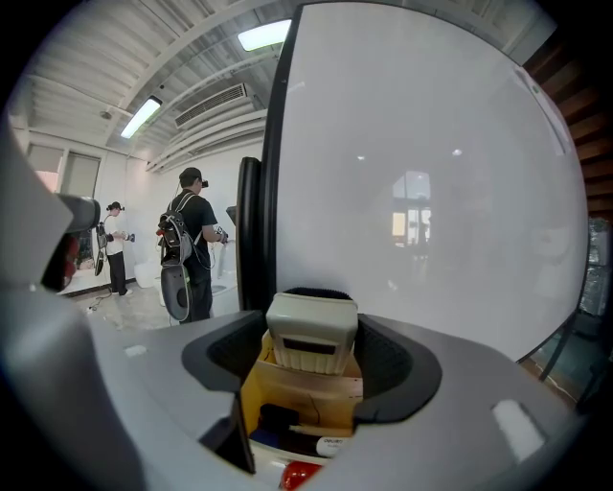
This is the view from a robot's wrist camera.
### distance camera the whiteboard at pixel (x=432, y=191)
Roughly 108 millimeters from the viewpoint.

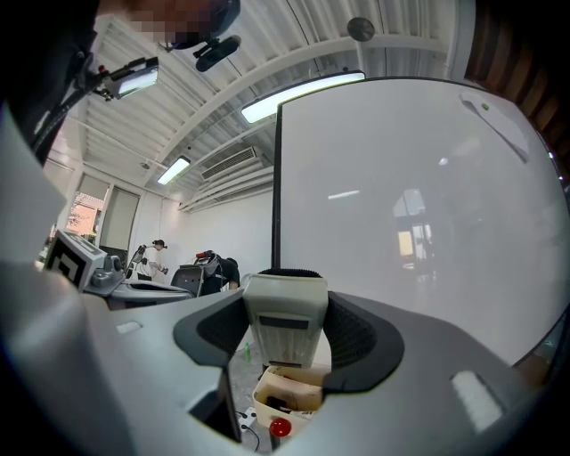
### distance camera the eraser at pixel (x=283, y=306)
Roughly 74 millimeters from the viewpoint.

